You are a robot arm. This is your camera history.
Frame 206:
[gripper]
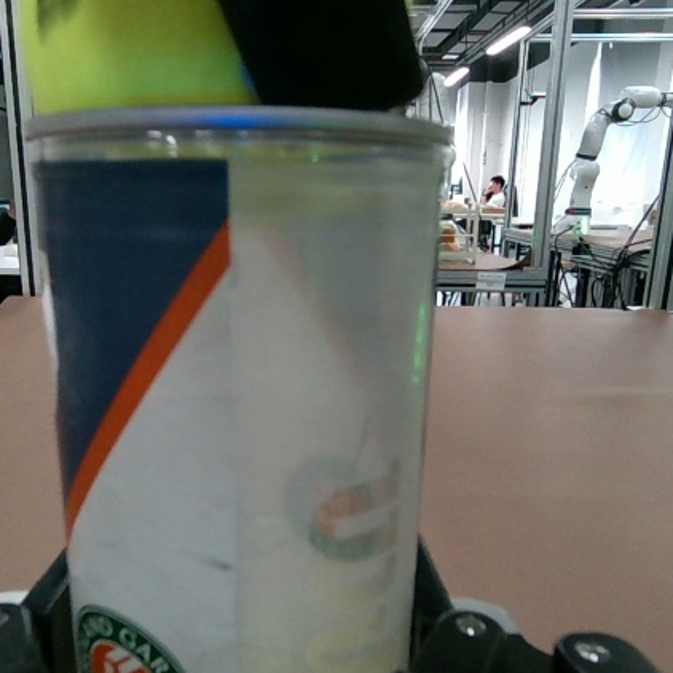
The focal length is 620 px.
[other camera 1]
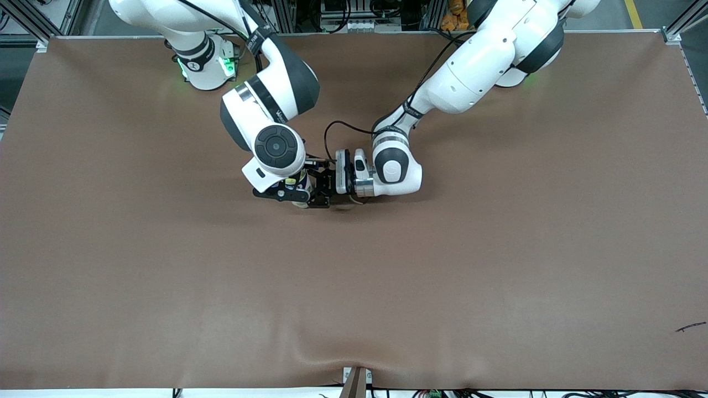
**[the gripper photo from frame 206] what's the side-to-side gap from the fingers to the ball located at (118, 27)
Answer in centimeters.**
Around 1.2cm left.

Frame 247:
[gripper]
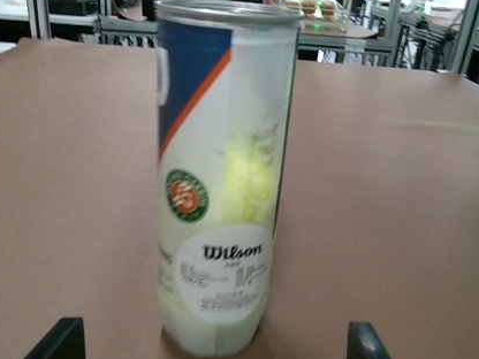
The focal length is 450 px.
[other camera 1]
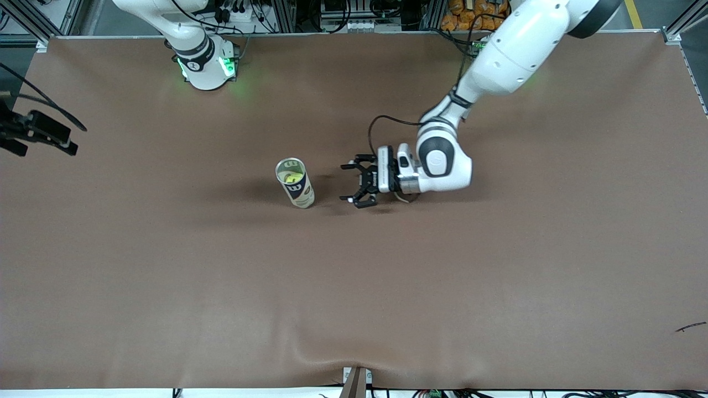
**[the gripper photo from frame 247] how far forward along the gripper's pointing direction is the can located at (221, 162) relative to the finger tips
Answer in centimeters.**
Roughly 5.8cm.

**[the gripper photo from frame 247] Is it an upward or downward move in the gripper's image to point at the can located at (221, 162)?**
Go up to aim at the can located at (221, 162).

